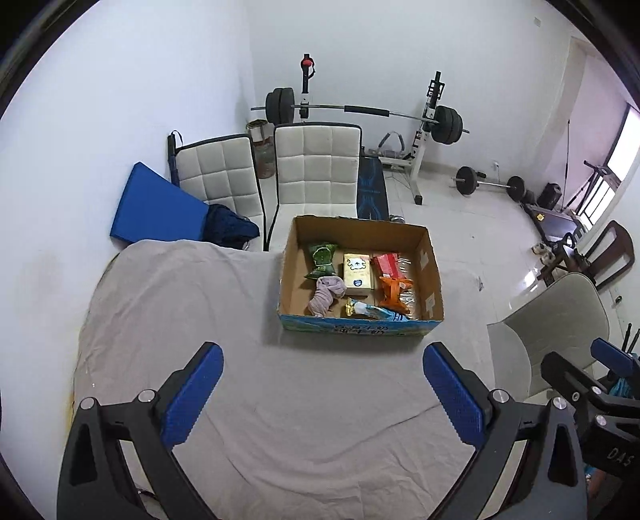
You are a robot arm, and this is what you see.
How far from the camera would you say the grey-clothed table at (180, 320) is?
A: 50cm
B: 448cm
C: 104cm
D: 216cm
Answer:
A
What distance separates the open cardboard box at (433, 276) from the camera?
A: 22cm
B: 15cm
C: 34cm
D: 51cm
Answer:
D
Can you see whether the lilac cloth at (326, 294) or the surface at (455, 87) is farther from the camera?
A: the surface at (455, 87)
B: the lilac cloth at (326, 294)
Answer:
A
Tell me how far into the scene the yellow tissue pack at (357, 270) sits, measured from the camera.
A: 32cm
B: 99cm
C: 18cm
D: 56cm
Answer:
D
What's the distance to the green packet at (321, 260) from the camera position?
A: 167cm
B: 57cm
C: 284cm
D: 98cm
Answer:
B
At what distance from the camera does the red packet at (386, 264) appear?
A: 58cm
B: 34cm
Answer:
A
